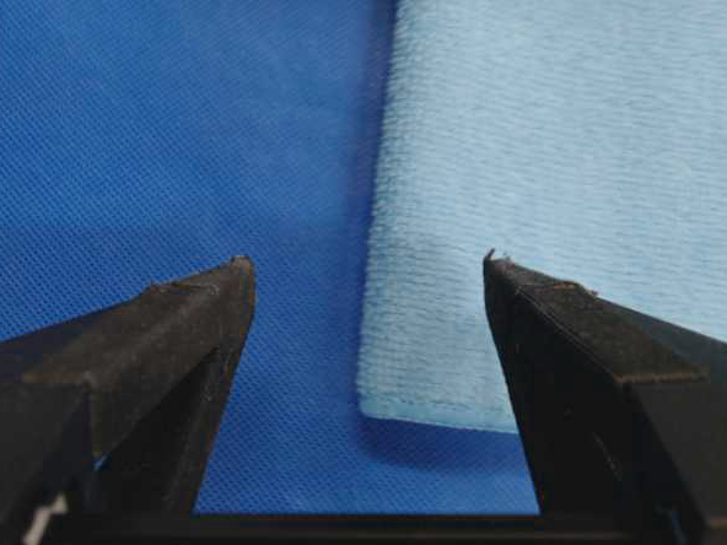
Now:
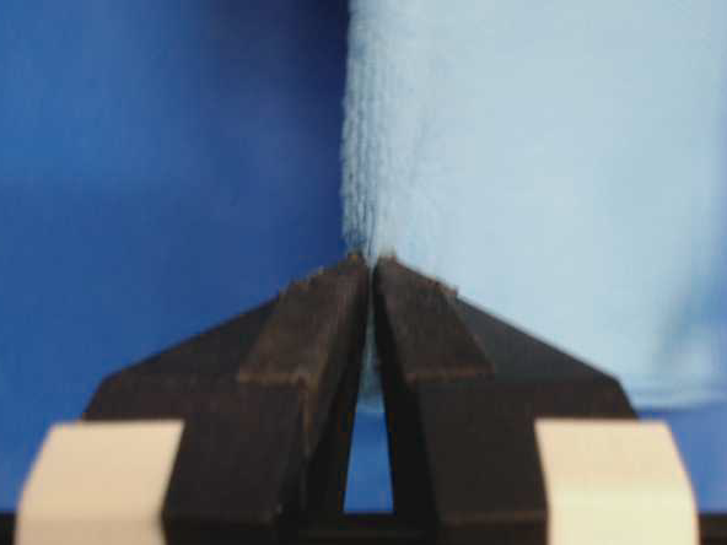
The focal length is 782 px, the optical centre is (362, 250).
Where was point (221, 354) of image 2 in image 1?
on the gripper
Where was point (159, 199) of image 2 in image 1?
[128, 231]
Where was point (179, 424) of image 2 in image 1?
on the gripper
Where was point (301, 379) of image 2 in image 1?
on the gripper
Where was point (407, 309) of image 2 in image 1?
on the gripper
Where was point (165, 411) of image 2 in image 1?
on the gripper
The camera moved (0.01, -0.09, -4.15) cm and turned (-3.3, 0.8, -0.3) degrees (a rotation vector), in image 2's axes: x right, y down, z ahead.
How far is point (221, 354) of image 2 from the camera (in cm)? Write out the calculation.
Match in image 1: it moves with the camera, so can't triangulate
Depth: about 10.1 cm
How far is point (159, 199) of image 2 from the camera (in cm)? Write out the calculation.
Match in image 1: (128, 231)
Lens distortion: small
With the camera's turn undone = (128, 231) rotated by (3.3, -0.8, 0.3) degrees = (116, 184)
Parallax in x = 116 - 159 = -43 px
Pixels from centre = 116 - 362 = -246 px
Depth = (focal length * move right - pixels from centre * move ahead) / parallax = (782 * 0.01 - (-246) * (-4.15)) / (-43) = (7.82 - 1020.9) / (-43) = -1013.08 / (-43) = 23.6 cm
